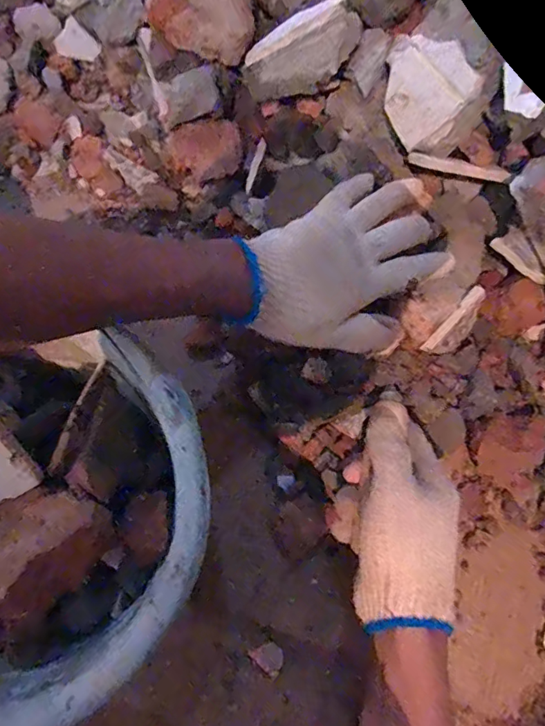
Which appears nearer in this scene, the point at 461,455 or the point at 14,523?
the point at 14,523

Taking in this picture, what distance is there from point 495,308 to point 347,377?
15.1 centimetres

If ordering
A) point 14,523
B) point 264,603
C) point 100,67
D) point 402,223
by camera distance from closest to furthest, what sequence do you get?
point 14,523
point 402,223
point 264,603
point 100,67

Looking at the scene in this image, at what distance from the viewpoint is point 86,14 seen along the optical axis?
0.510 metres

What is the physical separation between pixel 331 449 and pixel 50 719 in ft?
0.889

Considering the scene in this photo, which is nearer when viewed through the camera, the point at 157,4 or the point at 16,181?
the point at 157,4

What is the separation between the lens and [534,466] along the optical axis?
1.449ft

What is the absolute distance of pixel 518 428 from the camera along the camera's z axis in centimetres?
43.5

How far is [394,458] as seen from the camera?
13.95 inches

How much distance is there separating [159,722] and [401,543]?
0.287 meters

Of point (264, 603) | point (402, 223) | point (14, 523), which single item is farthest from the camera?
point (264, 603)

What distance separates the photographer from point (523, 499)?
0.441 metres

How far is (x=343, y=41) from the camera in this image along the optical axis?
0.379 metres

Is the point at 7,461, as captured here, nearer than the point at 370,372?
Yes

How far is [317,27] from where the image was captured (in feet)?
1.233

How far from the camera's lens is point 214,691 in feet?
1.403

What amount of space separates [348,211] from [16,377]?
0.955ft

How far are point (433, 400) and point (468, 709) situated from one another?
0.868 ft

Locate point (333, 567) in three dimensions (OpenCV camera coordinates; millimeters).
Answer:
(54, 183, 438)

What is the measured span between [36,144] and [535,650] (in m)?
0.688

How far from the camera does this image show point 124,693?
1.430 ft

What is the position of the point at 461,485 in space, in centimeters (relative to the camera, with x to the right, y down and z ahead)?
(17.4, 11.3, 44.9)

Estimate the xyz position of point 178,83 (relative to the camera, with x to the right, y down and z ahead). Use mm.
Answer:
(-85, -252, 440)
